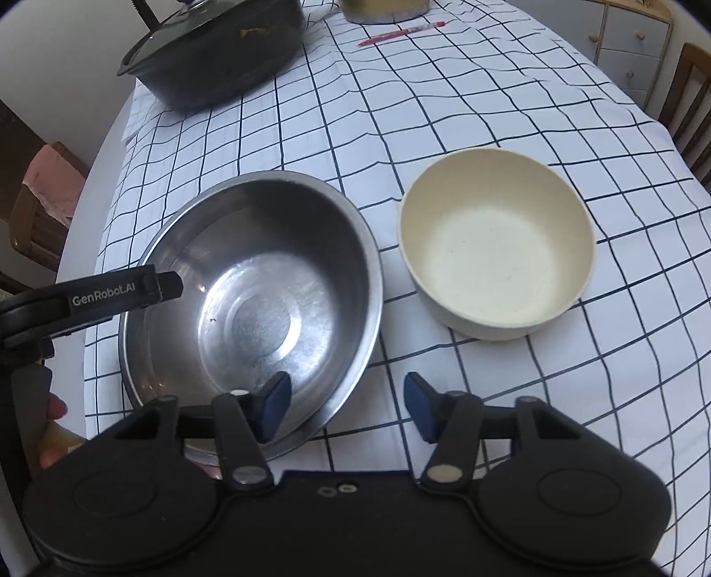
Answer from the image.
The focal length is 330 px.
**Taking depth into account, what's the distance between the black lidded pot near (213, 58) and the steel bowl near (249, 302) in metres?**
0.295m

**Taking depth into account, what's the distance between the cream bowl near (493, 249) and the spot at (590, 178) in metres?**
0.124m

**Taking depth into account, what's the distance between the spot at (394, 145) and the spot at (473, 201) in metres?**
0.100m

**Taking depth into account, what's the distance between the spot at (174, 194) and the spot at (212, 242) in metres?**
0.143m

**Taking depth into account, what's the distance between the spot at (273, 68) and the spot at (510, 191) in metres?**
0.343m

